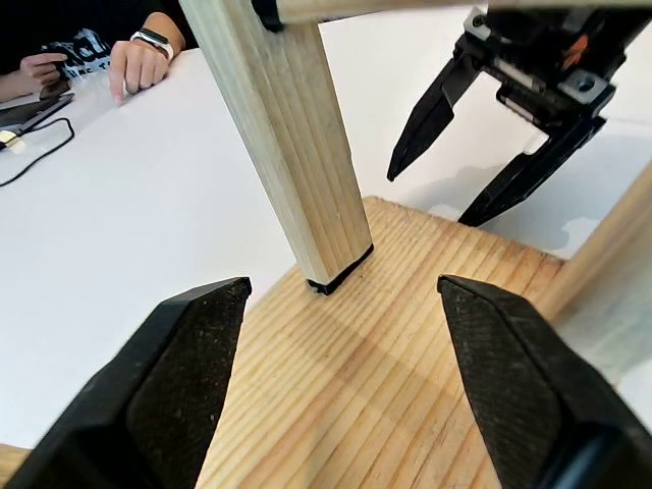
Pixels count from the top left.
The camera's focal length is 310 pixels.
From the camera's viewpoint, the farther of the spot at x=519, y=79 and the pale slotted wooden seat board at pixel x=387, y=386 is the spot at x=519, y=79.
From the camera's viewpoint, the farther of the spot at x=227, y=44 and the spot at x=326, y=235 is the spot at x=326, y=235.
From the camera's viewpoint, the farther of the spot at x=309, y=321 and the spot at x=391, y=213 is the spot at x=391, y=213.
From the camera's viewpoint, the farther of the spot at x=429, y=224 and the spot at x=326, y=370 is the spot at x=429, y=224.
